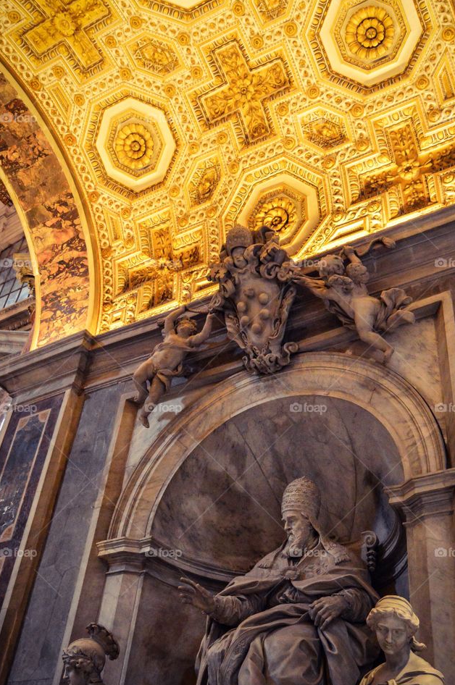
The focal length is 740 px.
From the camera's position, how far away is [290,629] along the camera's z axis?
16.8ft

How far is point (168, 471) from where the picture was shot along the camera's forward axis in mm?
6889

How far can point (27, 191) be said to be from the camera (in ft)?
30.5

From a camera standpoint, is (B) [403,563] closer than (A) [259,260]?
Yes

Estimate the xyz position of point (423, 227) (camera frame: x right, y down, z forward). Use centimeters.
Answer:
(174, -102, 657)

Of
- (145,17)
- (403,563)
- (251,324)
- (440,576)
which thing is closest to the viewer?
(440,576)

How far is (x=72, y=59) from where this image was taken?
8.76m

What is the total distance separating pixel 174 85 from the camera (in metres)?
8.66

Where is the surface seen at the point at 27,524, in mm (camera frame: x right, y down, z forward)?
(-1903, 1739, 7108)

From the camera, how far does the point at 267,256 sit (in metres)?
6.93

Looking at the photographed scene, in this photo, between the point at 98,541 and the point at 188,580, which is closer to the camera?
the point at 188,580

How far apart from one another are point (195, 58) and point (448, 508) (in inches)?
229

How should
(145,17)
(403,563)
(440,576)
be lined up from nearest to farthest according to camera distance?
(440,576), (403,563), (145,17)

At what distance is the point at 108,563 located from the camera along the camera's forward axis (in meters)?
6.53

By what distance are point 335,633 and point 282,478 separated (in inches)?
84.6

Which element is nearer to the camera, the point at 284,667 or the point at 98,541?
the point at 284,667

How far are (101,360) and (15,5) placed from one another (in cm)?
413

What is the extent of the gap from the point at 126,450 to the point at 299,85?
171 inches

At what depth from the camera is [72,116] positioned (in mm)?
9021

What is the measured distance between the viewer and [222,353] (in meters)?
7.39

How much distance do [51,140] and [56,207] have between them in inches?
31.0

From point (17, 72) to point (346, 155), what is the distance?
13.2 feet

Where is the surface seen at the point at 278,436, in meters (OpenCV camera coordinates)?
(0.47, 0.88, 6.86)
